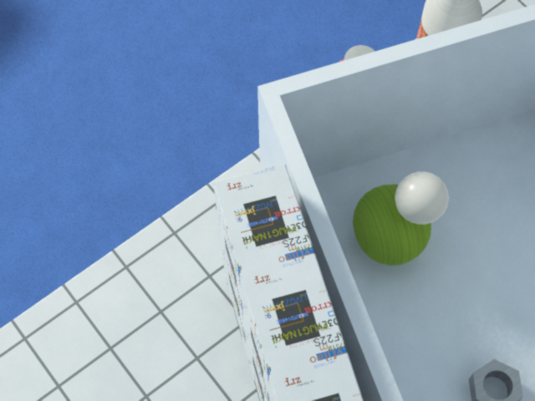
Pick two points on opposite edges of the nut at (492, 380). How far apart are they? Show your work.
Actual span ≈ 4.1 cm
Opposite edges: (469, 380), (520, 380)
Apparent span = 520 - 469 = 51 px
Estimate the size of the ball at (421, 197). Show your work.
Actual span ≈ 4.2 cm
Opposite edges: (403, 216), (440, 179)
Apparent span = √((440 - 403)² + (216 - 179)²) = 52 px
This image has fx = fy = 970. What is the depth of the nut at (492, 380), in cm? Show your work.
Depth = focal length × actual span / apparent span = 970 × 4.1 / 51 = 78.0 cm
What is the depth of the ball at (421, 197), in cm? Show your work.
Depth = focal length × actual span / apparent span = 970 × 4.2 / 52 = 78.3 cm
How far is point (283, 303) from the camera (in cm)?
64.7
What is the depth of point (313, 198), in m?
0.714
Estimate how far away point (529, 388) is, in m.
0.823
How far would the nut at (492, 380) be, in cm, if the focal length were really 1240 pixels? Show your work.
Depth = focal length × actual span / apparent span = 1240 × 4.1 / 51 = 99.7 cm
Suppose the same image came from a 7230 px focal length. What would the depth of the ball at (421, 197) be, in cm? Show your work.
Depth = focal length × actual span / apparent span = 7230 × 4.2 / 52 = 584.0 cm
